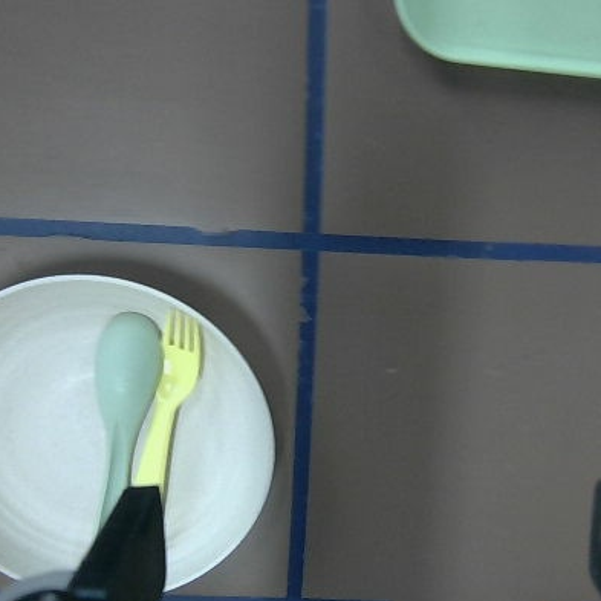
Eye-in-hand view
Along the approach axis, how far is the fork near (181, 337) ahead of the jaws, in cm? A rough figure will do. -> 24 cm
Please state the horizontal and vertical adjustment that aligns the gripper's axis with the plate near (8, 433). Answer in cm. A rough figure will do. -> 20 cm left, 8 cm down
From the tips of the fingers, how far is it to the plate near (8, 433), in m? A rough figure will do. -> 0.33 m
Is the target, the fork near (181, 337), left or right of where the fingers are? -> left
